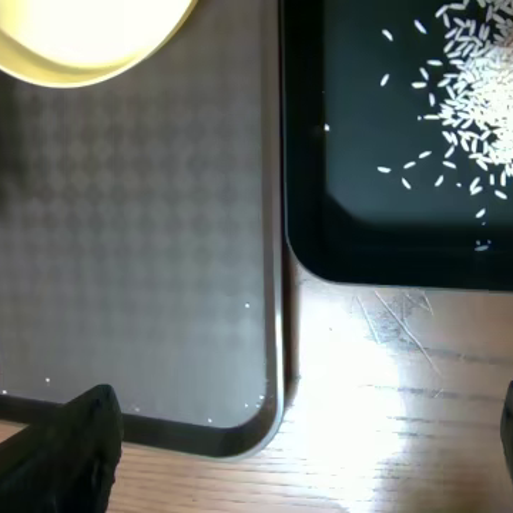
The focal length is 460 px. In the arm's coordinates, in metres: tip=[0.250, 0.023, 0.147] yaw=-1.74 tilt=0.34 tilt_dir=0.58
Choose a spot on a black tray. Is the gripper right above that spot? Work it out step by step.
Black tray: at (378, 234)
Spot straight below the gripper: (367, 284)
Error right in the image ≈ 0.001 m
Error up in the image ≈ 0.018 m
Image right, in the arm's axes = (cos(yaw), sin(yaw)) = (cos(-1.74), sin(-1.74)) = (-0.168, -0.986)
Image up, in the arm's axes = (-sin(yaw), cos(yaw)) = (0.986, -0.168)
Move = error right × image right + error up × image up = 0.001 × (-0.168, -0.986) + 0.018 × (0.986, -0.168) = (0.018, -0.004) m
Goal = tip + move = (0.250, 0.023) + (0.018, -0.004) = (0.268, 0.019) m
Distance to move = √(0.018² + (-0.004)²) = 0.018 m
Lined up (within 0.02 m)? 0.018 < 0.02, so yes
